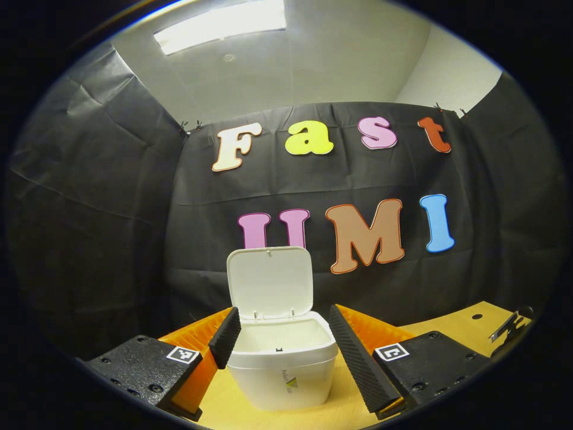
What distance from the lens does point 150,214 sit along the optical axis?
67.3 centimetres

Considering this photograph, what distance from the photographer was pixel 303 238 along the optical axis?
2.417 ft

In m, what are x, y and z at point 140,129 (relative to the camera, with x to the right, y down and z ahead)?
(-0.625, -0.418, 0.547)

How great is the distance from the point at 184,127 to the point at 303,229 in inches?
43.24

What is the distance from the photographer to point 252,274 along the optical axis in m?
0.387

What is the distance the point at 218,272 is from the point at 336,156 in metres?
0.788

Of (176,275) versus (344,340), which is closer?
(344,340)

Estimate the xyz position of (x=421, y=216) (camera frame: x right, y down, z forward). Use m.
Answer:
(0.571, 0.005, 0.650)

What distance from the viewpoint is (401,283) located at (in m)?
0.640

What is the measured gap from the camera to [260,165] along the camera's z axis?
848 millimetres

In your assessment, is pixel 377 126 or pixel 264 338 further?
pixel 377 126

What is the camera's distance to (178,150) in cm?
91.7

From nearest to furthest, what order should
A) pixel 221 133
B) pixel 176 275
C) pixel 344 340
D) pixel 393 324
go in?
pixel 344 340 → pixel 393 324 → pixel 176 275 → pixel 221 133

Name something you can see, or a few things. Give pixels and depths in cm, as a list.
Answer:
- bin (285,358): 21.7 cm

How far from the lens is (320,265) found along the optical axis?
0.716 metres

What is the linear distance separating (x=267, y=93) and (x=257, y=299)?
230.0 centimetres

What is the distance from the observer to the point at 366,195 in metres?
0.710

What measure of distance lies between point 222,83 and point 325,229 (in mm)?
2086
